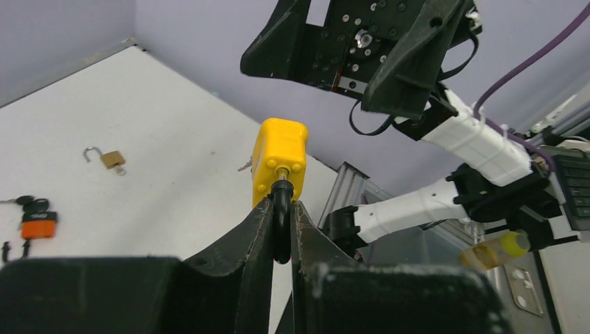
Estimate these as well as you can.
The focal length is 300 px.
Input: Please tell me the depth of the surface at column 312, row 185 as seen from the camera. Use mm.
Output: 823 millimeters from the camera.
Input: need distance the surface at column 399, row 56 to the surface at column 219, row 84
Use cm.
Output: Close to 79.4 centimeters.
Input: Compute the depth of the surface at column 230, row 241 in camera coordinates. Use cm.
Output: Maybe 9.1 centimeters.
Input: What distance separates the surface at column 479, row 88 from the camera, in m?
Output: I'd estimate 0.676 meters.
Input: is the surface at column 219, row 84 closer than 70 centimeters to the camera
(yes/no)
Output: no
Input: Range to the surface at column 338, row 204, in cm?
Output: It's roughly 81.9 centimeters from the lens.
